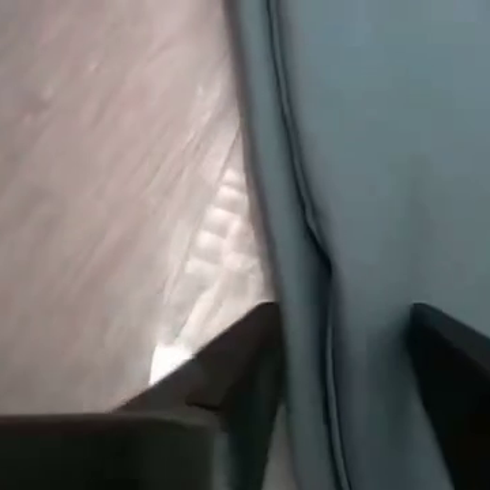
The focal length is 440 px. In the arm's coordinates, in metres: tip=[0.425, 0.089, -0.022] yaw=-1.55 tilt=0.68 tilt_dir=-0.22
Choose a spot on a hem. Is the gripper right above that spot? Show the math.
Hem: pixel (319, 336)
Going straight down, the gripper lands at: (345, 326)
Gap right in the image ~ -0.008 m
Gap up in the image ~ -0.004 m
Image right, in the arm's axes = (cos(yaw), sin(yaw)) = (cos(-1.55), sin(-1.55)) = (0.021, -1.000)
Image up, in the arm's axes = (-sin(yaw), cos(yaw)) = (1.000, 0.021)
Move = gap right * image right + gap up * image up = -0.008 * (0.021, -1.000) + (-0.004) * (1.000, 0.021) = (-0.004, 0.008) m
New position = tip + move = (0.425, 0.089) + (-0.004, 0.008) = (0.421, 0.097) m
Distance to move = sqrt((-0.004)**2 + 0.008**2) = 0.009 m
Lined up (within 0.02 m)? 0.009 < 0.02, so yes
